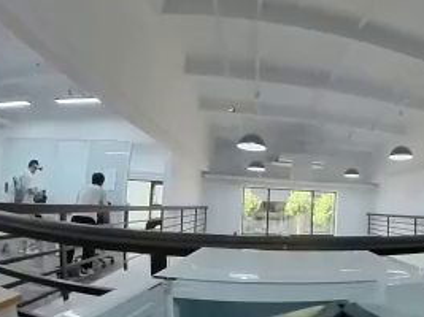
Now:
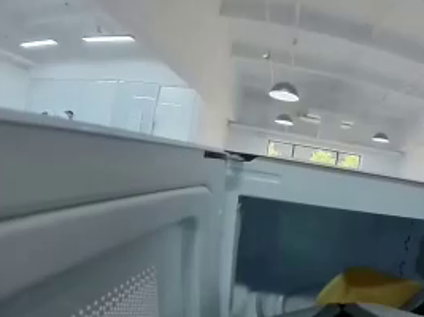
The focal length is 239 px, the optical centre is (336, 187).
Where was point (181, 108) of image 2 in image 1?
[154, 163]
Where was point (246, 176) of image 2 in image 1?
[174, 287]
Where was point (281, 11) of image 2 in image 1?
[242, 66]
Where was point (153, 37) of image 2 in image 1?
[119, 100]
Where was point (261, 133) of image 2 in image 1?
[235, 181]
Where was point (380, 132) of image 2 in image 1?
[350, 168]
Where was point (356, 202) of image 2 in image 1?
[231, 295]
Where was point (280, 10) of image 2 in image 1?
[241, 65]
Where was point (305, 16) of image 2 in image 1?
[265, 69]
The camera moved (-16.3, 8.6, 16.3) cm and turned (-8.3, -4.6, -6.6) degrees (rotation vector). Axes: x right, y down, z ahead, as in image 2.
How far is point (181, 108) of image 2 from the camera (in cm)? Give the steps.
Same point in image 1: (154, 163)
Lens distortion: too large to triangulate
Depth by eye ≈ 420.7 cm
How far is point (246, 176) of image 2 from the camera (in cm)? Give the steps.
Same point in image 1: (174, 287)
Lens distortion: too large to triangulate
Depth by eye ≈ 18.1 cm
